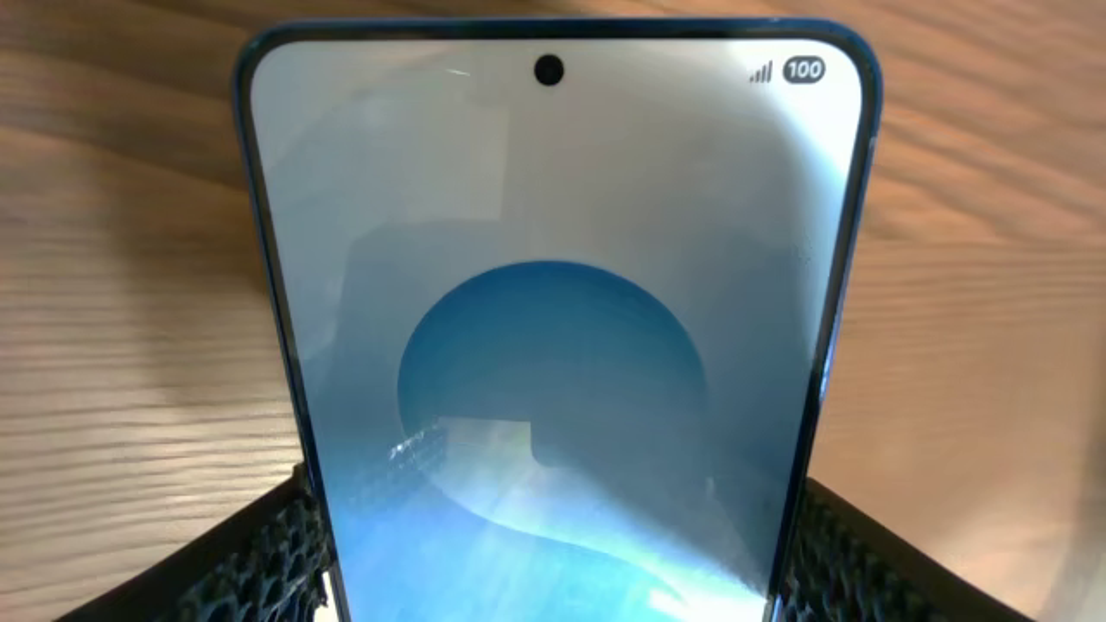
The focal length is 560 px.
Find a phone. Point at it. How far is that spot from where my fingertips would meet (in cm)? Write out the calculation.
Where the fingertips would meet: pixel (551, 510), depth ≈ 9.5 cm
Phone: pixel (559, 190), depth ≈ 7.1 cm
Forward = object depth − fingertip depth = 7.1 − 9.5 = -2.4 cm
Right of the fingertips ≈ 0.1 cm
Down from the fingertips ≈ -4.9 cm
Distance = √(forward² + right² + down²) = √((-2.4)² + 0.1² + (-4.9)²) = 5.5 cm
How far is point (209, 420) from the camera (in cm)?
12.7
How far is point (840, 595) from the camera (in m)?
0.08
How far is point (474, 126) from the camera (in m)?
0.07
